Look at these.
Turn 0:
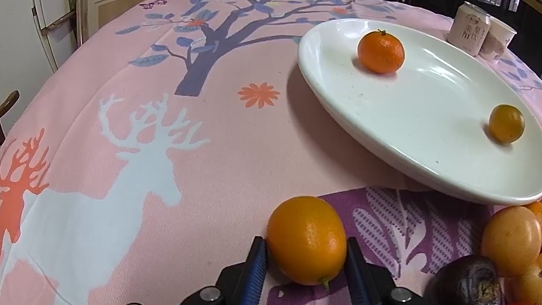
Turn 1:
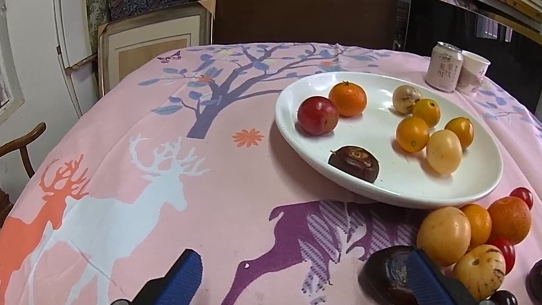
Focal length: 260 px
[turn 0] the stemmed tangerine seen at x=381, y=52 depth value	8.2 inches
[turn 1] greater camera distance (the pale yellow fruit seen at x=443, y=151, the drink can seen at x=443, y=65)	the drink can
